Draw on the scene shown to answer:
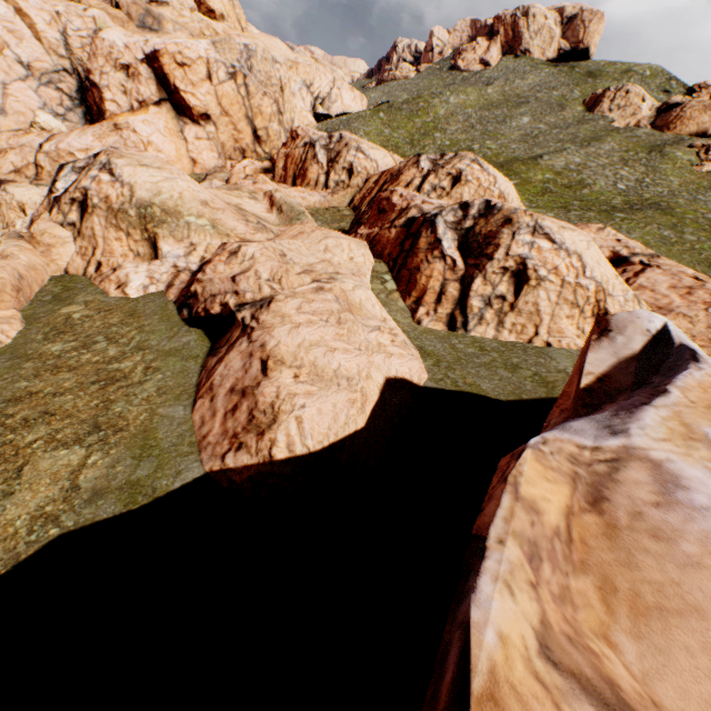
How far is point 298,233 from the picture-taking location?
2492cm

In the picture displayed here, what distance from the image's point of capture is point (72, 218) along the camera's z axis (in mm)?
22188

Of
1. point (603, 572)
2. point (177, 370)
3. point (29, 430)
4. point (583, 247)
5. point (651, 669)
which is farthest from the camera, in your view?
point (583, 247)

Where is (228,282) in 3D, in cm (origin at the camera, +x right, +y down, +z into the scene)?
(-588, -336, 1642)

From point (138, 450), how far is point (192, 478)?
7.79 ft

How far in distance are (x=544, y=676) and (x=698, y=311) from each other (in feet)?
76.1

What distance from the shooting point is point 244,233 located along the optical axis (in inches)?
970

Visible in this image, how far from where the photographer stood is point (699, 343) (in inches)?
693

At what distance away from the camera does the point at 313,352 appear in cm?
1327

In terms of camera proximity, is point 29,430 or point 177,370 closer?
point 29,430

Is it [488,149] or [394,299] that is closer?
[394,299]

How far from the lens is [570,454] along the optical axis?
15.3 ft

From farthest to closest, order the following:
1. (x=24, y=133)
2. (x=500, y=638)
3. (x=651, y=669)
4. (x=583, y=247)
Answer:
(x=24, y=133), (x=583, y=247), (x=651, y=669), (x=500, y=638)

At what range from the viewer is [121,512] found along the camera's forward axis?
985cm

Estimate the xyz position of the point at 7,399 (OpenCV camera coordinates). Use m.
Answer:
(-12.95, 1.63, 13.22)

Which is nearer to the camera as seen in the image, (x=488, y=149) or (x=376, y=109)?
(x=488, y=149)

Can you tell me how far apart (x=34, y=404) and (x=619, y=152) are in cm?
7593

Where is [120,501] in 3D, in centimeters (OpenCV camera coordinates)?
(-670, 416, 1013)

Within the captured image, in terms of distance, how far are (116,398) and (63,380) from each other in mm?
2617

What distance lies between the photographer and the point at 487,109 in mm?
73938

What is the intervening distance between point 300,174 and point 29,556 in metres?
44.9

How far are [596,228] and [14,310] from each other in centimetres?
3639

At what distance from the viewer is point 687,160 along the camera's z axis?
52.1m
